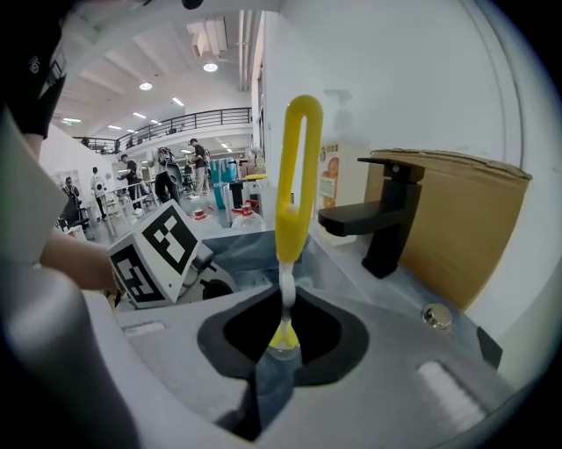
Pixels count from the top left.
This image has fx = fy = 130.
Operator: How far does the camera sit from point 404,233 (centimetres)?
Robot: Maybe 15.2 centimetres.
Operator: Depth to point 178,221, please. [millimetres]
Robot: 118 millimetres or so.
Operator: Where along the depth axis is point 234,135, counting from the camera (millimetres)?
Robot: Around 4891 millimetres.
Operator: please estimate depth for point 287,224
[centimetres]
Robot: 9.2 centimetres, roughly.
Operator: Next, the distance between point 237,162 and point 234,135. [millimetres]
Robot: They're about 4687 millimetres apart.
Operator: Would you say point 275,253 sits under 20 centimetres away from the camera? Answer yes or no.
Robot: no
